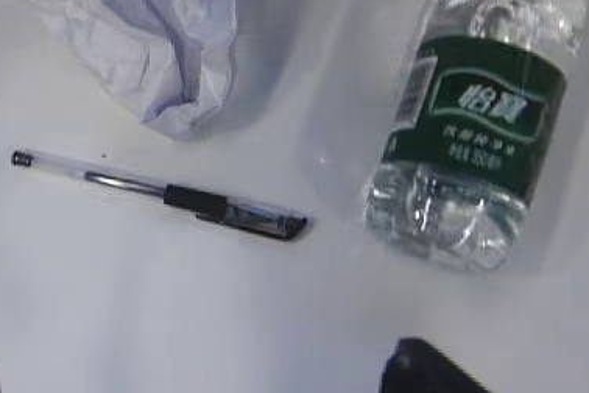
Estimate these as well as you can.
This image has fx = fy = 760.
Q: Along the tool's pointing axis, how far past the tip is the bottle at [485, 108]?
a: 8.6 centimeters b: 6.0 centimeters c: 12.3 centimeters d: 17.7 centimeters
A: d: 17.7 centimeters
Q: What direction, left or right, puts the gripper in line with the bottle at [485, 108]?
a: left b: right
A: b: right
